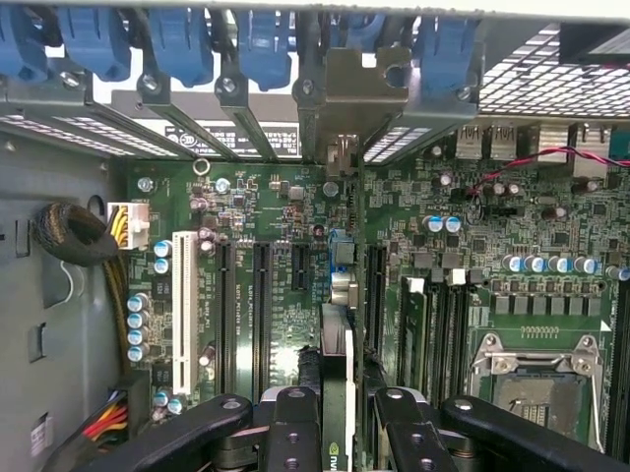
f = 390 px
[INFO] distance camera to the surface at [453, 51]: 0.087 m.
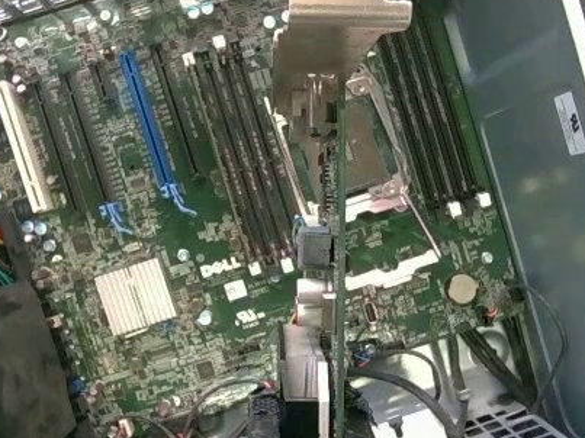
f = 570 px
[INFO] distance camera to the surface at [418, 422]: 0.306 m.
